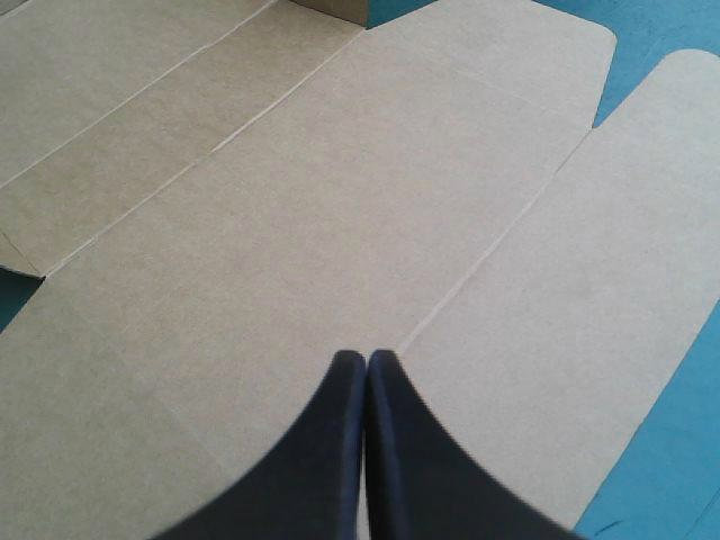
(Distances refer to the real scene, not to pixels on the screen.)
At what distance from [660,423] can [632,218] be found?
0.111 meters

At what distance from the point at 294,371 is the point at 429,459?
20.0 cm

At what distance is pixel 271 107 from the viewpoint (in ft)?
1.271

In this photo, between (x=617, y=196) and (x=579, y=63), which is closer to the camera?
(x=617, y=196)

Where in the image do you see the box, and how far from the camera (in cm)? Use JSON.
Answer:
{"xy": [338, 201], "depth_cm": 33.0}

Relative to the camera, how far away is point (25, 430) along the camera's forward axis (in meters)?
0.267

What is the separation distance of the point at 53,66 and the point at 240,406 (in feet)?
1.080

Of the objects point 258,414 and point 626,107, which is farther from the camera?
point 626,107

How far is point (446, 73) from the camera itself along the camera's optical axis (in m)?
0.386

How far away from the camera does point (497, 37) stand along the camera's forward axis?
1.320ft

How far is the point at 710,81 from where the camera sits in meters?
0.355

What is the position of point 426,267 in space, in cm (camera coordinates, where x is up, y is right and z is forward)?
(-1.3, 3.7, 29.8)

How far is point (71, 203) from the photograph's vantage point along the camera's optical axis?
35.0 cm

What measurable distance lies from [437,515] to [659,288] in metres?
0.255

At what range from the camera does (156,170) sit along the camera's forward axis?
360 millimetres

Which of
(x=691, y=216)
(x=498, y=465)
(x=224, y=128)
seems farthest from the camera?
(x=224, y=128)

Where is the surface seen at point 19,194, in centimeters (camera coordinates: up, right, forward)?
(3.2, -21.7, 35.9)

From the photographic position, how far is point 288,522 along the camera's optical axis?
62mm
